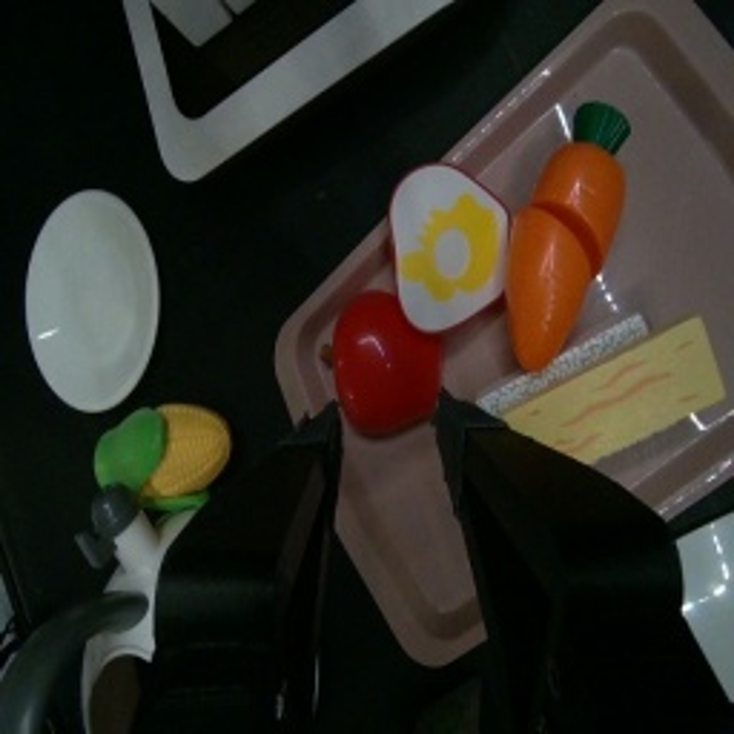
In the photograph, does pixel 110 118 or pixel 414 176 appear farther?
pixel 110 118

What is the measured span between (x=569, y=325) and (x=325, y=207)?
0.408ft

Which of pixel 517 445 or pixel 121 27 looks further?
pixel 121 27

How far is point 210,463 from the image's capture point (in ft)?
0.73

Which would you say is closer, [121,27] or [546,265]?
[546,265]

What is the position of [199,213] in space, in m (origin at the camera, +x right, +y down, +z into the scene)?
(-0.095, -0.063, 0.250)

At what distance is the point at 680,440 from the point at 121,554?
0.810ft

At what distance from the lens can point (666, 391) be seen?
6.27 inches

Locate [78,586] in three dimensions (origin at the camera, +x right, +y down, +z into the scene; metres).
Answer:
(-0.179, 0.102, 0.274)

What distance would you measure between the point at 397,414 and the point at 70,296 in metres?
0.21

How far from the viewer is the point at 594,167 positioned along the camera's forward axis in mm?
164

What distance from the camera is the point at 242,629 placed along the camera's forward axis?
0.229 ft

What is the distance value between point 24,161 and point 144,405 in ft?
0.49

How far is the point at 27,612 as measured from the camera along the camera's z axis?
0.29 meters

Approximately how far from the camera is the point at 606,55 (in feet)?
0.63

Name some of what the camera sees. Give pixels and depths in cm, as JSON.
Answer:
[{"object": "white plate", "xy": [93, 291], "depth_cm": 26.6}, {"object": "corn cob", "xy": [167, 448], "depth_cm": 22.0}, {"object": "sushi", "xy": [615, 391], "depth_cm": 16.3}]

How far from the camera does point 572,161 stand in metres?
0.17

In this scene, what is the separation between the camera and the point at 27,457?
28.6 centimetres
